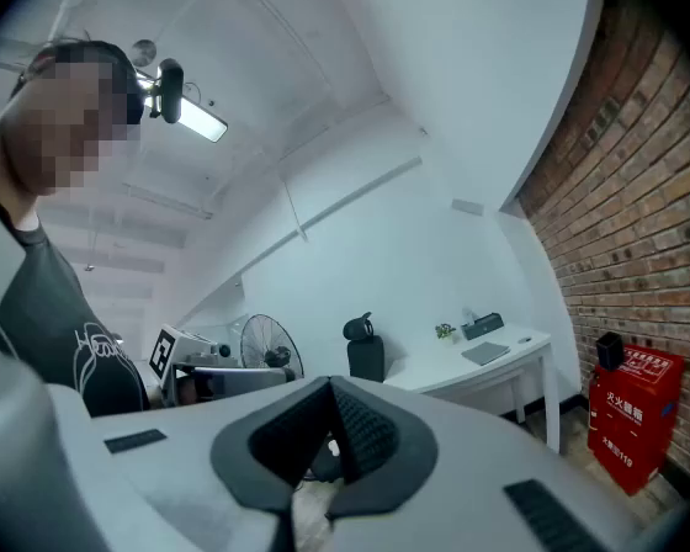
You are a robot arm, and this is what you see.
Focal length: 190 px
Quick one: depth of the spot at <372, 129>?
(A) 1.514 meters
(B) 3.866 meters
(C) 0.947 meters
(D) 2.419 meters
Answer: (A)
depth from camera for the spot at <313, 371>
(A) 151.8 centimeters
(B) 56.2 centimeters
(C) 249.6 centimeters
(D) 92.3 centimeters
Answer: (A)
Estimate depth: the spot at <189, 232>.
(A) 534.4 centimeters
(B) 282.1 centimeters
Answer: (B)
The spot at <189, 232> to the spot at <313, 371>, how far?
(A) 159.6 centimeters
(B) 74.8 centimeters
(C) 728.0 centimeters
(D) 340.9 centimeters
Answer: (D)
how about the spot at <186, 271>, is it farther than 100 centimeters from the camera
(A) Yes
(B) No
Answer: (A)
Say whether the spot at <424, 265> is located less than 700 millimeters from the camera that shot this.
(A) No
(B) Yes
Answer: (A)
